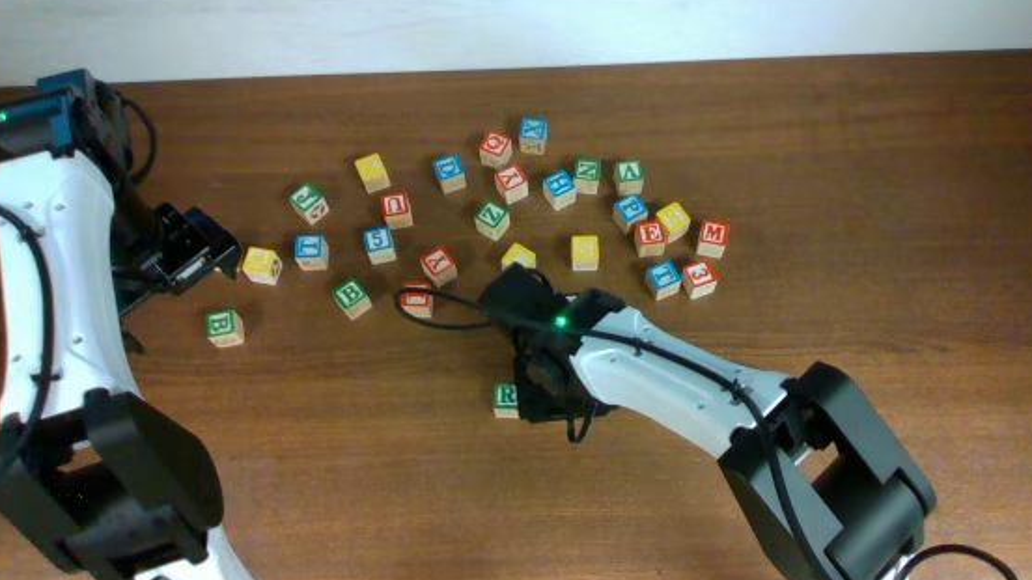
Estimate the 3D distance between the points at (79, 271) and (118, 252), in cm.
15.5
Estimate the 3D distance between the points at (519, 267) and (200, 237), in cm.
27.1
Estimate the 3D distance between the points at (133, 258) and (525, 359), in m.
0.359
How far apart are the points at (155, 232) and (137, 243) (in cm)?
1.6
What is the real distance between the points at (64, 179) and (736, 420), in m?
0.439
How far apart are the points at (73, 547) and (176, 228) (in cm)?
31.0
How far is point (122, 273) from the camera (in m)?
0.677
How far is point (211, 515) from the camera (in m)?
0.532
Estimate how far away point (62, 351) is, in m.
0.482
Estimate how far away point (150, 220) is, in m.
0.665
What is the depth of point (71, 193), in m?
0.528
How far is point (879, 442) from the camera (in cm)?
50.0
